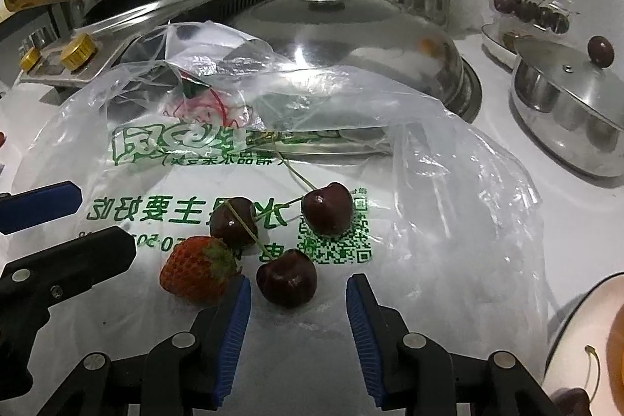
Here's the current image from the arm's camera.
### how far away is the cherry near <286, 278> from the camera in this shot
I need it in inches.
I'd estimate 5.2 inches.

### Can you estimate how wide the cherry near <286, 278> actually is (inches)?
1.0 inches, roughly.

